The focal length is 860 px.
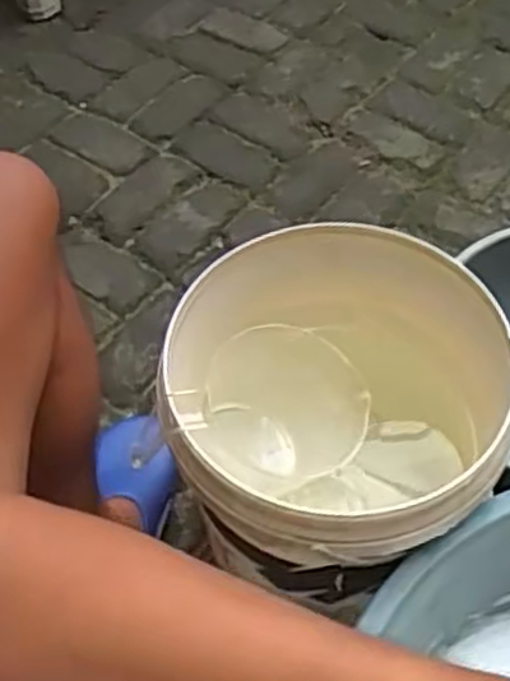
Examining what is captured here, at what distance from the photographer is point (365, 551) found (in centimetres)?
68.5

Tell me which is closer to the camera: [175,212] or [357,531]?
[357,531]

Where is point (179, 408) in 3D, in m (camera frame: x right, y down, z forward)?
(-0.061, 0.054, 0.704)

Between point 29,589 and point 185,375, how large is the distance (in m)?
0.424

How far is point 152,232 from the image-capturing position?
130.1 centimetres

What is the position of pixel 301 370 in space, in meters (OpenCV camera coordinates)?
(0.042, 0.026, 0.780)

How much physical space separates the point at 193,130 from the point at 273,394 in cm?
75.3

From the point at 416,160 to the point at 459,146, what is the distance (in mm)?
92

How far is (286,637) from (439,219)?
3.236 ft

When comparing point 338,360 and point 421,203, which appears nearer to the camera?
point 338,360

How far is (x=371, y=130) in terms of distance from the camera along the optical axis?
1.404 metres

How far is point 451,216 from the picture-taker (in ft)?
4.237

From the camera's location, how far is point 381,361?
0.932m

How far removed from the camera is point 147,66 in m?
1.547

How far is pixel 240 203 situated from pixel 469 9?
0.681 metres

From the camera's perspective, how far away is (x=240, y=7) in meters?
1.667

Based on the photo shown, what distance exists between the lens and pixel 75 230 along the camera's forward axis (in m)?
1.328

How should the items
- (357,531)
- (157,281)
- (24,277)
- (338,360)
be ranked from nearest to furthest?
(24,277) < (357,531) < (338,360) < (157,281)

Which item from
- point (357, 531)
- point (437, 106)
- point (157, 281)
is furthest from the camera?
point (437, 106)

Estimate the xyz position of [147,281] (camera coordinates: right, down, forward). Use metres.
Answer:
(-0.157, -0.088, 1.245)

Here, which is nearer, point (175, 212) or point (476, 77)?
point (175, 212)

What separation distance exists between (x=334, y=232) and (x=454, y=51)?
34.26 inches

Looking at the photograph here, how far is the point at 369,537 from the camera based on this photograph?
2.210ft
